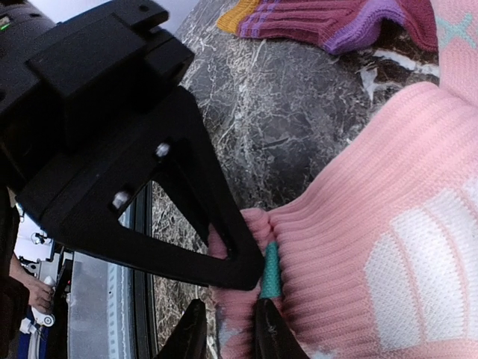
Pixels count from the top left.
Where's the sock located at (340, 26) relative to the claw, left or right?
right

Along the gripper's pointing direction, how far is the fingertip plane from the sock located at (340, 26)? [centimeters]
6.8 centimeters

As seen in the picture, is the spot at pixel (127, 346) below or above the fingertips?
below

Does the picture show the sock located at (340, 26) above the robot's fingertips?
yes

